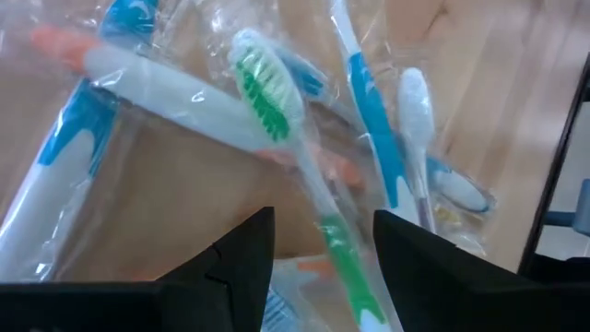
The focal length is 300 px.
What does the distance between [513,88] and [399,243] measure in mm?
192

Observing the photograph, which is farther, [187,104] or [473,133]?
[473,133]

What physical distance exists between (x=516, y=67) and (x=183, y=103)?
0.23 metres

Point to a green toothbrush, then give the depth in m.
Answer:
(293, 118), 0.083 m

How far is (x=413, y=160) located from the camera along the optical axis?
0.402 ft

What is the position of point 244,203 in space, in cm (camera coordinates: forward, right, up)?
(10.7, -1.9, -1.2)

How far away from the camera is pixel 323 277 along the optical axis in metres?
0.12

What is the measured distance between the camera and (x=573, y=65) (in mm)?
262

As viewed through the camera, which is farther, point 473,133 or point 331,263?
point 473,133

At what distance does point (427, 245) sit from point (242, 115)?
0.06m

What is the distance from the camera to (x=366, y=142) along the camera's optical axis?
11.4cm

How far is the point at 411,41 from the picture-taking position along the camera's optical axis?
0.490 ft

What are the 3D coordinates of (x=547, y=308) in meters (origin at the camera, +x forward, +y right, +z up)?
(0.041, 0.034, -0.019)

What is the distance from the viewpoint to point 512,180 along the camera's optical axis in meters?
0.22

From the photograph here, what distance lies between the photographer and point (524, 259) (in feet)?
0.77

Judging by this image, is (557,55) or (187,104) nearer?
(187,104)

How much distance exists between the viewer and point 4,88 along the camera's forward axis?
0.239ft

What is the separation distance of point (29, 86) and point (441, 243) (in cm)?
11.3
